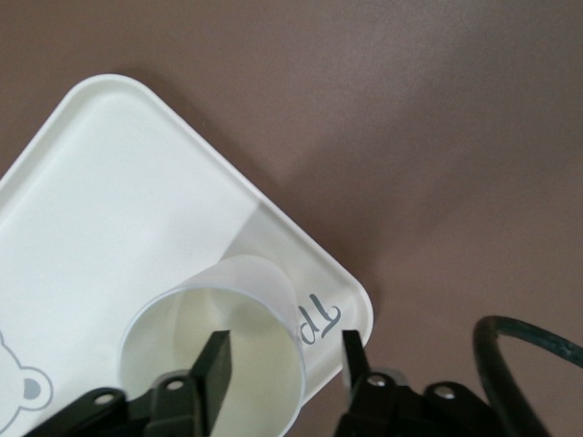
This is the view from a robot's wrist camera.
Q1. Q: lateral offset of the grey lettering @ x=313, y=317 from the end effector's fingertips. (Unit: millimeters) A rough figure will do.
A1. It comes to 14 mm right.

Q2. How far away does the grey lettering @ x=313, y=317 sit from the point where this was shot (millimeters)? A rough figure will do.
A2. 230 mm from the camera.

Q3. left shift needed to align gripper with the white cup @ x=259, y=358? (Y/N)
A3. Y

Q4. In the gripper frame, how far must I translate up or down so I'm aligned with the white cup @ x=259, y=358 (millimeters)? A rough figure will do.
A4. You need 29 mm down.

